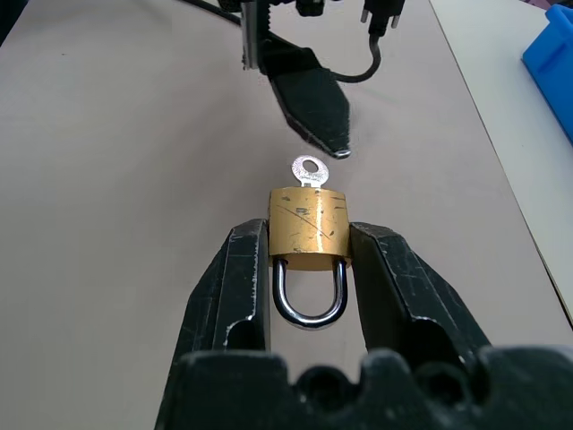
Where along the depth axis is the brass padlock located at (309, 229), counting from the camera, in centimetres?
9.8
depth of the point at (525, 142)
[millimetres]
358
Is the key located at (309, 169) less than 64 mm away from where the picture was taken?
No
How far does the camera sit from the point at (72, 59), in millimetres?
230
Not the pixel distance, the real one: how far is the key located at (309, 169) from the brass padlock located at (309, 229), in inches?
1.6
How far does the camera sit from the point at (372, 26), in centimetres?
21.4
